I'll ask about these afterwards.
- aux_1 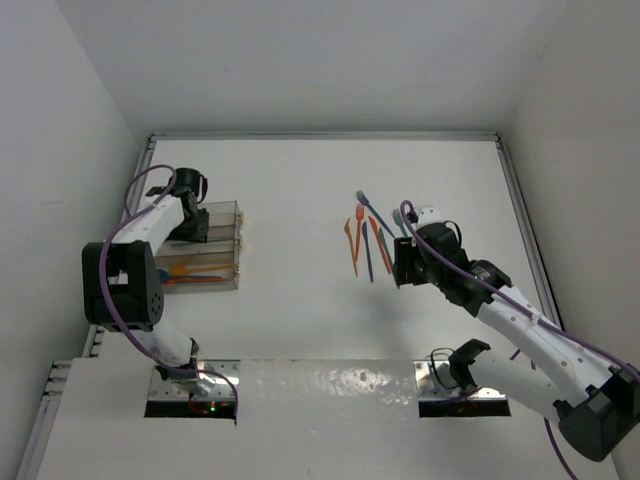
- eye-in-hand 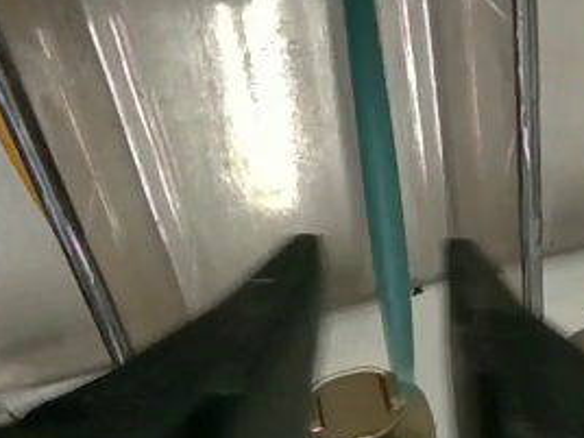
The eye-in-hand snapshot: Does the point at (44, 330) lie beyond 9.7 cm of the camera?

yes

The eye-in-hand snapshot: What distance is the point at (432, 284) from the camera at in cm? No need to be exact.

24

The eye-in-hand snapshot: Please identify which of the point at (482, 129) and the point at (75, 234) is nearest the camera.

point at (75, 234)

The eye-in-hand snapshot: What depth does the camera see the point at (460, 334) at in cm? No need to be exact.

10

